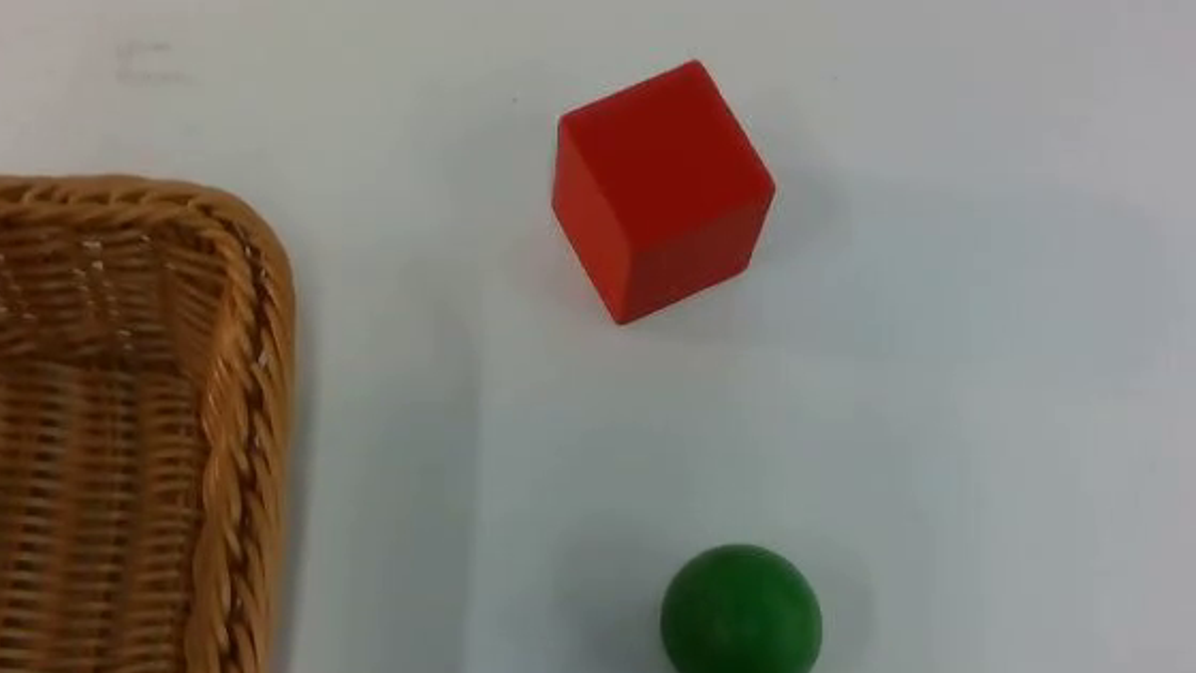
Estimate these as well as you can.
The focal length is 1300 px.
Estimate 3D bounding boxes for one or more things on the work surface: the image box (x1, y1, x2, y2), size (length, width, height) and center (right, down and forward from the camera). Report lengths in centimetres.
red cube: [553, 62, 775, 325], [5.3, 5.0, 4.9], [1.6, -3.8, 41.5] cm

